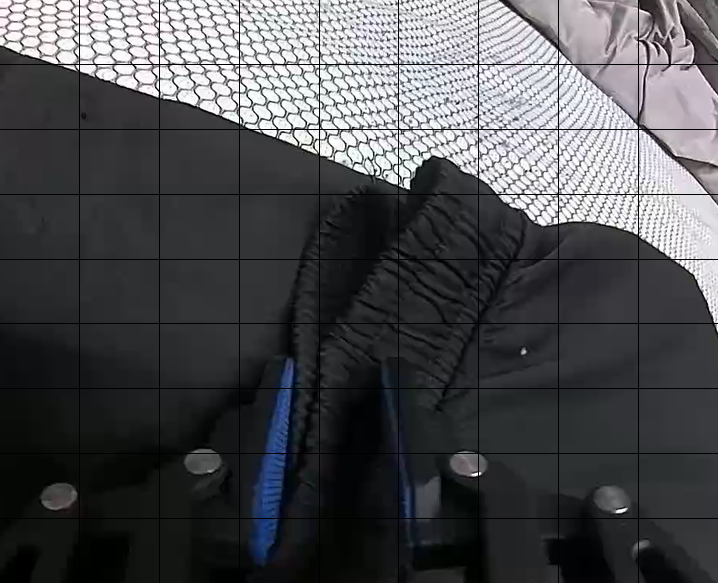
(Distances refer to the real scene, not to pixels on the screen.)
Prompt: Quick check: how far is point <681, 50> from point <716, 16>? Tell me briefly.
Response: It comes to 14.4 centimeters.

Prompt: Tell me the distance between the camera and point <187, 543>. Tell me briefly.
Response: About 5.9 centimeters.

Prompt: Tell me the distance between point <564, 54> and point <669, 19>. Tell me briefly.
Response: It comes to 23.0 centimeters.

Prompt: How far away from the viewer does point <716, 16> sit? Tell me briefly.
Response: Roughly 53.8 centimeters.

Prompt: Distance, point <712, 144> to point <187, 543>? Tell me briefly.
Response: Looks like 77.0 centimeters.

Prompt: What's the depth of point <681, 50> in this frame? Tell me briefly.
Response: 53.9 centimeters from the camera.

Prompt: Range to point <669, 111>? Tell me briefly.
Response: 53.3 centimeters.

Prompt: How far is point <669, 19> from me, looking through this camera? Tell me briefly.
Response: Roughly 52.6 centimeters.

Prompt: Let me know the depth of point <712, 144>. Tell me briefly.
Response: That's 54.5 centimeters.

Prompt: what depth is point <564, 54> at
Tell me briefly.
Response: Approximately 52.0 centimeters.

